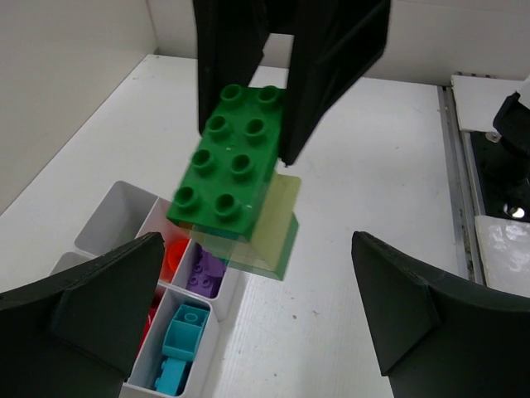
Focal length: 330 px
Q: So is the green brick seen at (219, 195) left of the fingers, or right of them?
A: left
